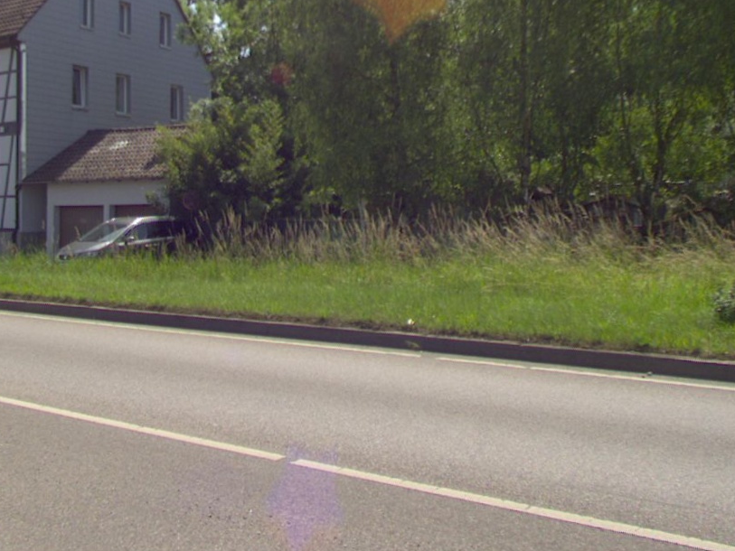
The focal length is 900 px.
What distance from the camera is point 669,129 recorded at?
65.9 feet

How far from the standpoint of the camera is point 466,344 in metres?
9.14

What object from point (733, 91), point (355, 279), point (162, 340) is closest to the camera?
point (162, 340)

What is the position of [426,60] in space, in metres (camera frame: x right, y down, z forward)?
(1.24, -4.52, 19.53)

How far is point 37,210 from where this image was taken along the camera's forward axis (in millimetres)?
32078

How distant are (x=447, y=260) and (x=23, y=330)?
5521 mm

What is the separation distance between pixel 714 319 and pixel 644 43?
1012cm

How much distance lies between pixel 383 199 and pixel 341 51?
4.12 m

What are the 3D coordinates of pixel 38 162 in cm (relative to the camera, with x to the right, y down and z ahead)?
(-1208, -401, 3174)

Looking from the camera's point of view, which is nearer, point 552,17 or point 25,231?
point 552,17

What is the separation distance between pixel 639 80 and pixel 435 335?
1065 cm

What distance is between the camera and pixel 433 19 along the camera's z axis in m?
21.8

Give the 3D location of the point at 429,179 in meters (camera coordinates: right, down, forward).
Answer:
(1.49, -2.31, 22.41)

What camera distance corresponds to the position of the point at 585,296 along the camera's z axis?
1037 centimetres

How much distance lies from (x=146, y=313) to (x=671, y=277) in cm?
628

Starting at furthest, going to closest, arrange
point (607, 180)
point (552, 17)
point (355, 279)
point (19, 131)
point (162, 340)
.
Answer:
point (19, 131)
point (607, 180)
point (552, 17)
point (355, 279)
point (162, 340)

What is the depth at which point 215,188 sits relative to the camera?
89.0ft

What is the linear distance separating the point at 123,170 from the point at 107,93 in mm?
6785

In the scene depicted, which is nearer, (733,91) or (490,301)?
(490,301)

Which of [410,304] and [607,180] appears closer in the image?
[410,304]

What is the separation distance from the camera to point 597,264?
12.8 meters

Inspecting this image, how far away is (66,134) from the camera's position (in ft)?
108

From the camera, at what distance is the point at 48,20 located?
105 feet
